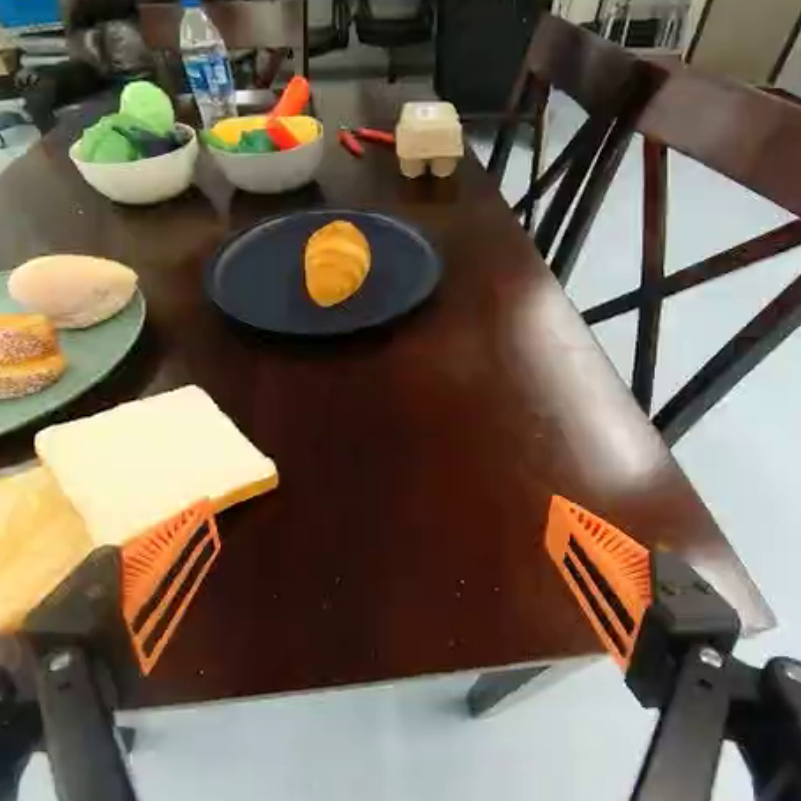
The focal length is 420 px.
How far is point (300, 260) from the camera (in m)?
0.487
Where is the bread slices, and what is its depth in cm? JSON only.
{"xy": [163, 457], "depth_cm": 27.3}
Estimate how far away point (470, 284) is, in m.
0.460
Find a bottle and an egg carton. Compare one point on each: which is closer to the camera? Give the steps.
Bottle: pixel (205, 67), depth ≈ 53.4 cm
Egg carton: pixel (429, 138), depth ≈ 59.8 cm
Depths: 53.4 < 59.8
Answer: bottle
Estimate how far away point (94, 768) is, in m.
0.084
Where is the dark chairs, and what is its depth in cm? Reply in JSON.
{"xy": [761, 156], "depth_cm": 40.0}
